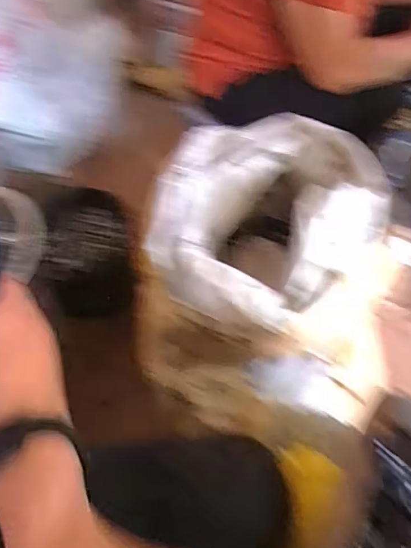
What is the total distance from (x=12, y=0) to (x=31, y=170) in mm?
429

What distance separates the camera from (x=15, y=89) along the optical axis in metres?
1.02

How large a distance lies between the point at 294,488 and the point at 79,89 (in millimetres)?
1157

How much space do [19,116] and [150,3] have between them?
2.059 feet

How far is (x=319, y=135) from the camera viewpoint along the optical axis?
0.71m

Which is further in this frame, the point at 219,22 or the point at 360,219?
the point at 219,22

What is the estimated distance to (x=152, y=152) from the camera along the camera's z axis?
133.8 centimetres

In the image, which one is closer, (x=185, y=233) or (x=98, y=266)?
(x=185, y=233)

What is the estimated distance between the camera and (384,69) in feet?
2.43

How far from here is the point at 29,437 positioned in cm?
28.7

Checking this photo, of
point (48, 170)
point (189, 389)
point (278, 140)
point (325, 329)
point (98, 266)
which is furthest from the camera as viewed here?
point (48, 170)

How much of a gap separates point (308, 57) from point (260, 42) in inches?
4.06

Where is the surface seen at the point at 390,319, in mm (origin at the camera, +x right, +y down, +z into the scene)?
(423, 99, 976)

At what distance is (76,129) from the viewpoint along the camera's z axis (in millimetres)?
1145

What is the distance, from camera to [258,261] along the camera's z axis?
2.756ft

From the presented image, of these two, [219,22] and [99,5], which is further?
[99,5]

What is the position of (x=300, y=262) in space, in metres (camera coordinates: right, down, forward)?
(0.129, -0.017, 0.576)

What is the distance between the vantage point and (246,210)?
0.81 m

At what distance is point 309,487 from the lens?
0.42 m

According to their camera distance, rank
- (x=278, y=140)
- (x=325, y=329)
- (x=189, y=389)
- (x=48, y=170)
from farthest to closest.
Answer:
1. (x=48, y=170)
2. (x=278, y=140)
3. (x=189, y=389)
4. (x=325, y=329)

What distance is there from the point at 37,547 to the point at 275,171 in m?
0.66

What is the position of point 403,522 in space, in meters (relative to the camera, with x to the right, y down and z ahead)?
(0.156, 0.190, 0.354)

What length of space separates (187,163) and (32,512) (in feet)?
2.12
